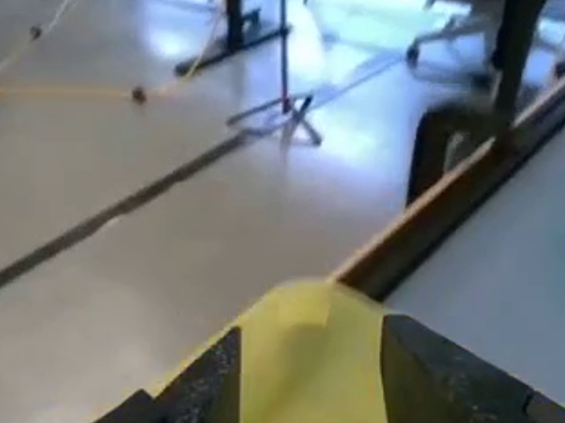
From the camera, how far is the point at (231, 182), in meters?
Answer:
2.01 metres
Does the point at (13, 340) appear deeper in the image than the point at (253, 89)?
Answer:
no
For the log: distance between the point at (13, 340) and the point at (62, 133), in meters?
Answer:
1.14 metres
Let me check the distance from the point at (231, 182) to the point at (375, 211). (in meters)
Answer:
0.50 metres
